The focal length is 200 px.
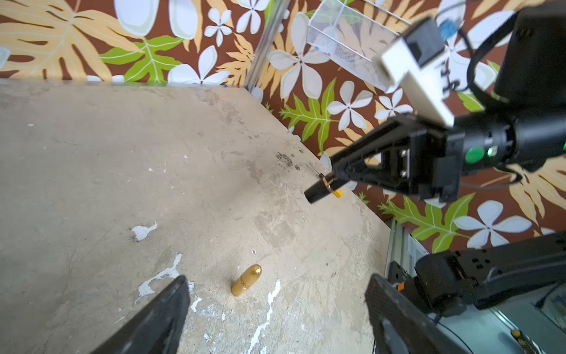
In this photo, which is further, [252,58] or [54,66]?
[252,58]

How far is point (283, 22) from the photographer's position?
710 millimetres

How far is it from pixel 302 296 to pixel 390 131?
28.1 cm

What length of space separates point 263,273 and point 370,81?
520 mm

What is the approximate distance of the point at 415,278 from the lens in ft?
1.343

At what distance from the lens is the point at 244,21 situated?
2.077 ft

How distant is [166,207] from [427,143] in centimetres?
35.7

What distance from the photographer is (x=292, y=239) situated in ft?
1.338

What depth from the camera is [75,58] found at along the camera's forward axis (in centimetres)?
39.5

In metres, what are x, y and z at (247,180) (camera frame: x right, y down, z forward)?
(-0.076, 0.014, 0.452)

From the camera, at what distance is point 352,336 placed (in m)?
0.336

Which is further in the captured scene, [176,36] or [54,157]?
[176,36]

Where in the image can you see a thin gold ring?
(327,183)

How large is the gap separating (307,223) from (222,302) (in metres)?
0.241

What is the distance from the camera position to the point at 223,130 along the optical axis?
0.529 metres

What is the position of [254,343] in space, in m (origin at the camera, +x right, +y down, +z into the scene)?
(-0.035, 0.210, 0.262)

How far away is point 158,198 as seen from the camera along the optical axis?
32.2 centimetres

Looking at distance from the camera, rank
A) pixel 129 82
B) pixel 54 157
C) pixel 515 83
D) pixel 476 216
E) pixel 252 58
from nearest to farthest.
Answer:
pixel 515 83
pixel 54 157
pixel 129 82
pixel 476 216
pixel 252 58
